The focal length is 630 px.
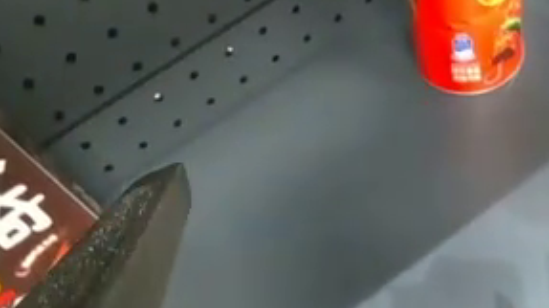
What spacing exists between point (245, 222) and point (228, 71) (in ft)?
0.323

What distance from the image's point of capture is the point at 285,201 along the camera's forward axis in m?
0.368

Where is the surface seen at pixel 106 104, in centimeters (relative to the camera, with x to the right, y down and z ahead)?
(-9.3, -2.7, 38.4)

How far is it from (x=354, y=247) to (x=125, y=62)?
164 mm

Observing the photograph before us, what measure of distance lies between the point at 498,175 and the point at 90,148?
238 mm

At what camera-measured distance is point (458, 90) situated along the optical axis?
0.369 meters

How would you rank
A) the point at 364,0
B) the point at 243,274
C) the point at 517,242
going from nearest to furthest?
the point at 517,242, the point at 243,274, the point at 364,0

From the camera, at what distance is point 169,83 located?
0.392 m

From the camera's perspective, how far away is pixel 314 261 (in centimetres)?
33.8

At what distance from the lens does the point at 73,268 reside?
0.318ft

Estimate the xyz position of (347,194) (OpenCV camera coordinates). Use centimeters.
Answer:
(4.3, 2.3, 35.7)

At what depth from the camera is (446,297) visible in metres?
0.302

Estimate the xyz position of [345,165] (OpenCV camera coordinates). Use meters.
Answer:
(0.043, 0.007, 0.369)

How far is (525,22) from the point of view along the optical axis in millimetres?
392

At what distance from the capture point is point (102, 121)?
388mm

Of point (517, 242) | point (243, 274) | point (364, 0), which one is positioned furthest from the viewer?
point (364, 0)

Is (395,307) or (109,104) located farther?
(109,104)

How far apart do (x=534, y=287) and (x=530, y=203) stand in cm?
4.9

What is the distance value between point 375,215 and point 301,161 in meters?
0.062

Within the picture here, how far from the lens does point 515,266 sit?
0.299m

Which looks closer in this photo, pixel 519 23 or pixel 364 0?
pixel 519 23

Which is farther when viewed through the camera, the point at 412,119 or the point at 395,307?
the point at 412,119

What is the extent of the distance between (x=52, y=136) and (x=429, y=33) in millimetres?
218
